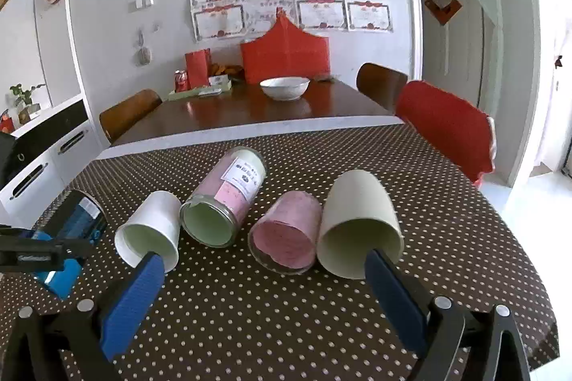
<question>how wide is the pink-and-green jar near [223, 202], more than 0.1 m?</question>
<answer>No</answer>
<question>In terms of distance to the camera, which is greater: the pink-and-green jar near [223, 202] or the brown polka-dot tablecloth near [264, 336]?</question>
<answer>pink-and-green jar</answer>
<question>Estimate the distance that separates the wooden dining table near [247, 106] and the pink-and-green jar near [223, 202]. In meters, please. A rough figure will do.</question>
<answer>0.58</answer>
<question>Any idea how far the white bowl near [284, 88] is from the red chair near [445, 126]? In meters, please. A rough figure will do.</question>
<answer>0.50</answer>
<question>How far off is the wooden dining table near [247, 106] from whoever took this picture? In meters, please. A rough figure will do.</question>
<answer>0.78</answer>
